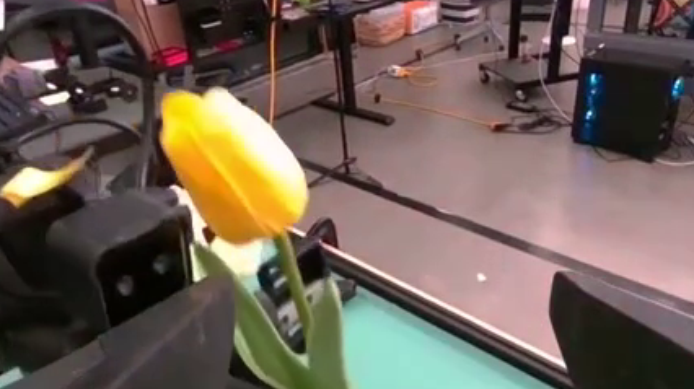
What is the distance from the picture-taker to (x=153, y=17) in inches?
93.82

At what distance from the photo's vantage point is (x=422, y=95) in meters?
3.971

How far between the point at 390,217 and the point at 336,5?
1.323m

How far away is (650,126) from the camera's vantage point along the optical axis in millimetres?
2799

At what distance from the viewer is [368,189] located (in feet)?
9.203

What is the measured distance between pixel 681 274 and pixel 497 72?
7.213ft

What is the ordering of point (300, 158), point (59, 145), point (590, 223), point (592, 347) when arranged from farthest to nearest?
1. point (300, 158)
2. point (590, 223)
3. point (59, 145)
4. point (592, 347)

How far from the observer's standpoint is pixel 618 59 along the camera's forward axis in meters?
2.804

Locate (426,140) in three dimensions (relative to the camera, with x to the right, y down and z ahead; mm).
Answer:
(488, -330, 3266)

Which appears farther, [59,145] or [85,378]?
[59,145]

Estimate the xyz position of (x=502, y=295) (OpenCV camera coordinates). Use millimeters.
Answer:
(595, 387, 2007)

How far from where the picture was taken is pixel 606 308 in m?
0.086

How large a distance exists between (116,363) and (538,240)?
241.1 centimetres

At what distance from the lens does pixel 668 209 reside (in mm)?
2425

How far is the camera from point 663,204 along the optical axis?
2.467 meters

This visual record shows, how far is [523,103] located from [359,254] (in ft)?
6.188

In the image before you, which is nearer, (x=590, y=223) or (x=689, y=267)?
(x=689, y=267)

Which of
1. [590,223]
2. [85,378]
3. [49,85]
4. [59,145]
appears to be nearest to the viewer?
[85,378]

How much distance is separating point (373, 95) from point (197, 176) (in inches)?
157.39

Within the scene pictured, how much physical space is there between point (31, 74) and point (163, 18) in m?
1.213

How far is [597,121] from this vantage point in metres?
2.978

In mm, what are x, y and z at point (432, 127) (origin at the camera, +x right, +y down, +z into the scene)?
(554, -431, 3427)

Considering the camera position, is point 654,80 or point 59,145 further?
point 654,80
